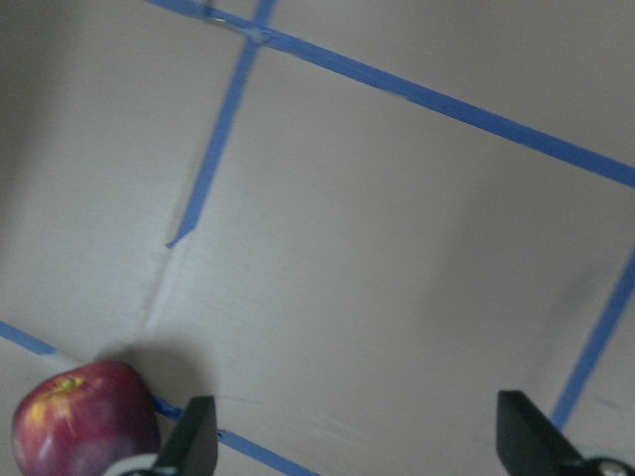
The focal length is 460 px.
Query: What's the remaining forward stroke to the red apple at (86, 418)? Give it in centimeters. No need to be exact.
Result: Roughly 9cm.
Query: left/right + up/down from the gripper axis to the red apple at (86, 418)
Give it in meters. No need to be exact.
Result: 0.14m left, then 0.05m down.
